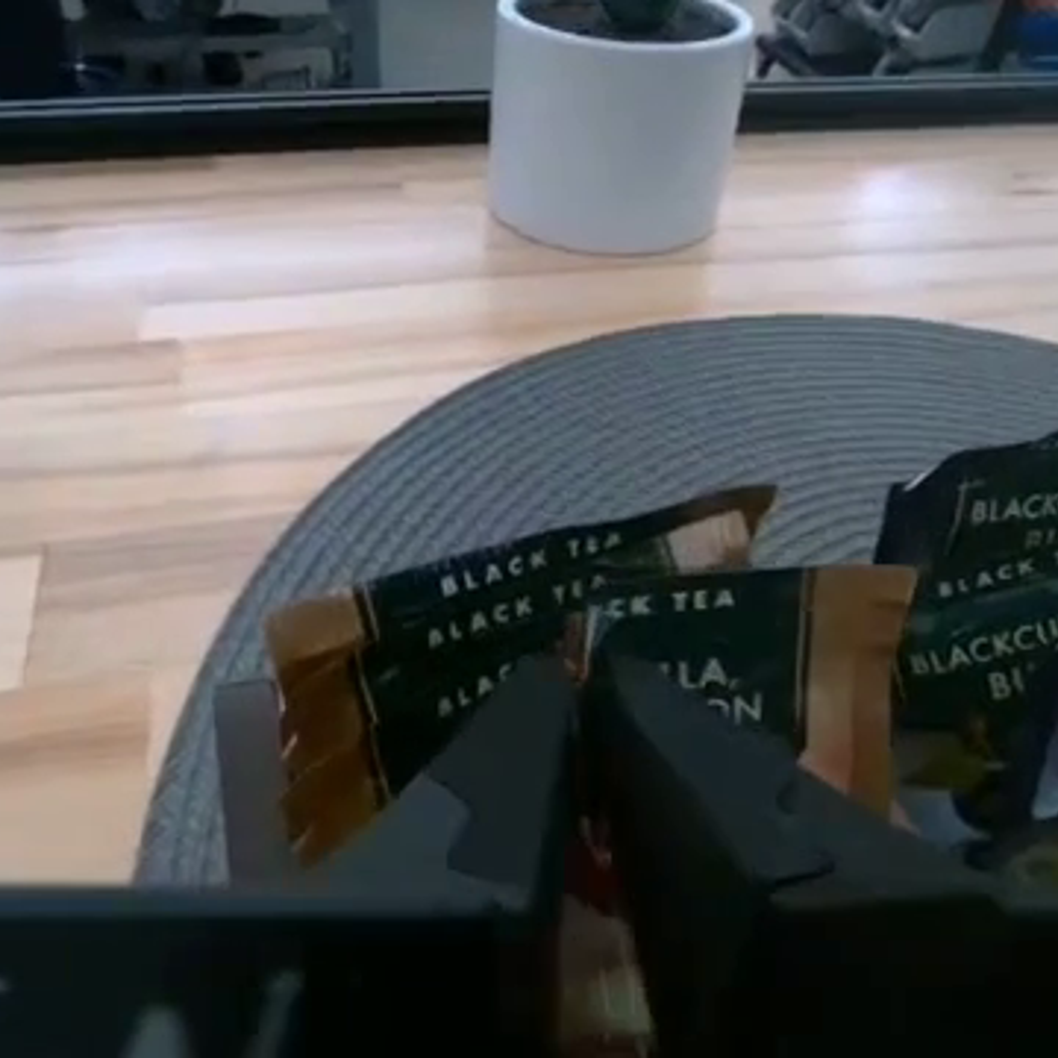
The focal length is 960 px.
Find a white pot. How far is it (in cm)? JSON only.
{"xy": [615, 107], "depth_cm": 32.3}
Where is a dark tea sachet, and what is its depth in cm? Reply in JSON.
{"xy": [1018, 498], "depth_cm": 13.5}
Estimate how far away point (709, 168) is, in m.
0.350
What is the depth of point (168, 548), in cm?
22.9
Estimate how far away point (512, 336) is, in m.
0.310
